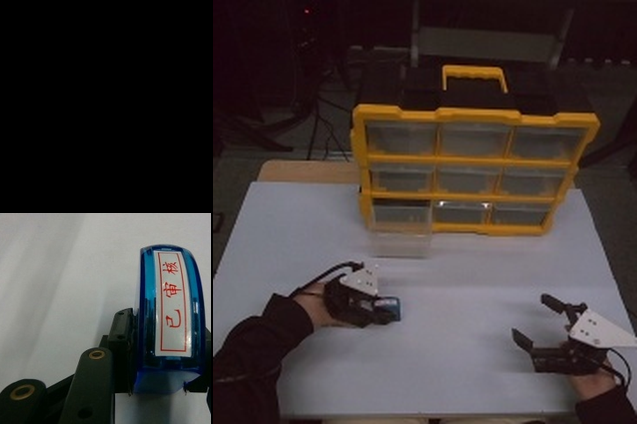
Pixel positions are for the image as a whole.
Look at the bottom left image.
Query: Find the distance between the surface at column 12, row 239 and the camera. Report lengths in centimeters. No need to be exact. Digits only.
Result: 15
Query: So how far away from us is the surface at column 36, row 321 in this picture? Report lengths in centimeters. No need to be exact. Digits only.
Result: 12
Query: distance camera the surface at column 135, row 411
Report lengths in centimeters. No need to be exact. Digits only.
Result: 9
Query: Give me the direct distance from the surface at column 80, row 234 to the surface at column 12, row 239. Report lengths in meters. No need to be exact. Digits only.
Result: 0.05
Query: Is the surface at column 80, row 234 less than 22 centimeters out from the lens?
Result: yep
